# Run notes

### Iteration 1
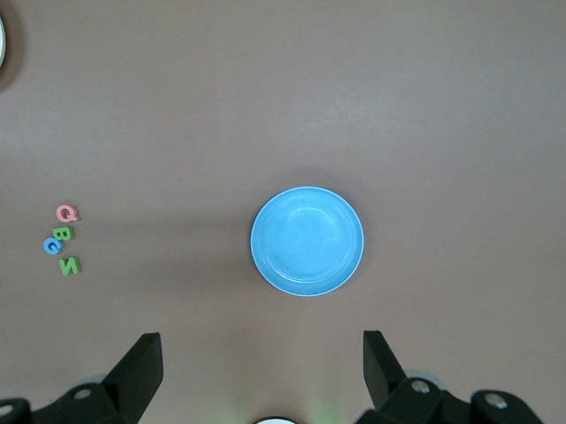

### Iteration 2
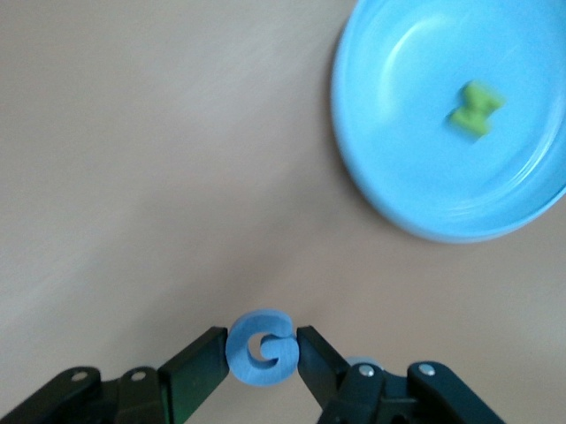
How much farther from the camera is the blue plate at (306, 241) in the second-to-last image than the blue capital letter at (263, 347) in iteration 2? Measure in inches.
18.5 in

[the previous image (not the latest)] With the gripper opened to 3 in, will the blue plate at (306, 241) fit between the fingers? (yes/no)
No

